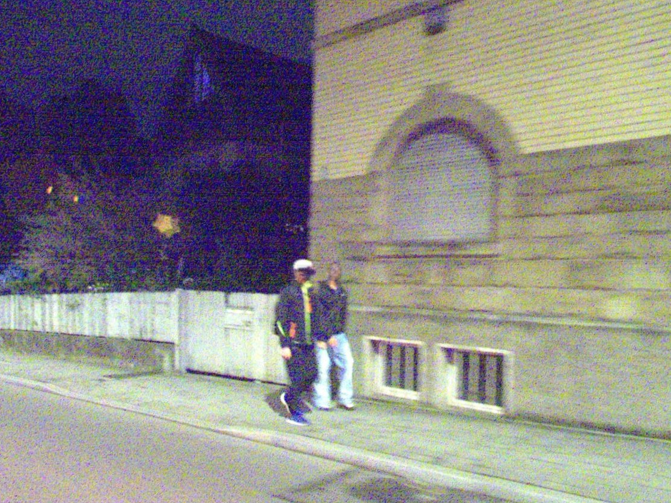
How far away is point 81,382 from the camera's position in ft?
35.1

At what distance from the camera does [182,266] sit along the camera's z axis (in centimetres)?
1673

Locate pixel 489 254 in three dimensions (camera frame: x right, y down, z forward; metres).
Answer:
(1.79, 0.04, 6.87)

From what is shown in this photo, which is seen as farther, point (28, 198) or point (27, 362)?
point (28, 198)

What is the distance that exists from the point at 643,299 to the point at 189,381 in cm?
758

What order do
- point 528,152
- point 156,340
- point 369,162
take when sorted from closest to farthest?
1. point 528,152
2. point 369,162
3. point 156,340

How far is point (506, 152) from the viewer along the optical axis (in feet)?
22.3

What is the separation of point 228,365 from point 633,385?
6703 millimetres

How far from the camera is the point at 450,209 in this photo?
7.49 metres

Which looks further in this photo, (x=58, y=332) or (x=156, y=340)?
(x=58, y=332)

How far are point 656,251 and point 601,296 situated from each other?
2.22 ft

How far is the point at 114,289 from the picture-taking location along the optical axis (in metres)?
14.0

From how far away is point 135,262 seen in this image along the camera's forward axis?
1423 centimetres

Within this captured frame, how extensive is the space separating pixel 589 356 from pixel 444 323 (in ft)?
5.82

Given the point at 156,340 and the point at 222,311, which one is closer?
the point at 222,311

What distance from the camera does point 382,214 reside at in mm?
8055

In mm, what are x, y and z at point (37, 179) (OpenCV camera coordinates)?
(-13423, -3113, 28164)

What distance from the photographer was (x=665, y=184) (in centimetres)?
558

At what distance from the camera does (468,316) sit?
22.8 ft

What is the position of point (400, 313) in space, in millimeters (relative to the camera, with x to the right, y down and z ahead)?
(851, 774, 7629)

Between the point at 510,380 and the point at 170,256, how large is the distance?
1148cm

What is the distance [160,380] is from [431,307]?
5.58 metres

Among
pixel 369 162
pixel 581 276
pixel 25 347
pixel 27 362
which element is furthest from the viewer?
pixel 25 347
